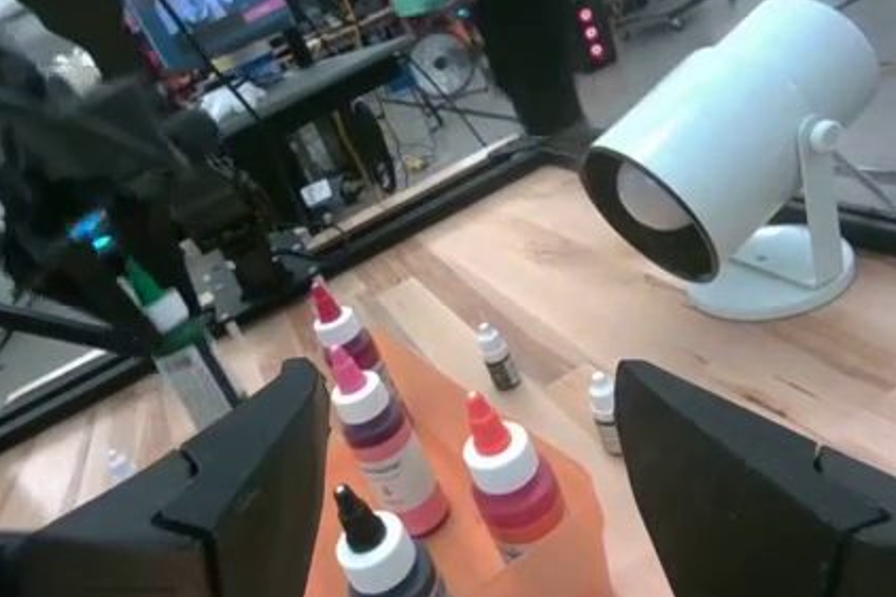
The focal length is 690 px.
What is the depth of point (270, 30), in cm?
122.2
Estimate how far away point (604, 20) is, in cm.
404.4
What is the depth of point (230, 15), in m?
1.26
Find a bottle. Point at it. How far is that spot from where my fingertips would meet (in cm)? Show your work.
Where the fingertips would meet: at (474, 386), depth ≈ 10.9 cm
Bottle: at (398, 589), depth ≈ 25.2 cm
Ahead = object depth - fingertip depth = 25.2 - 10.9 = 14.3 cm
Right of the fingertips ≈ -1.4 cm
Down from the fingertips ≈ 9.9 cm
Distance = √(ahead² + right² + down²) = √(14.3² + (-1.4)² + 9.9²) = 17.4 cm
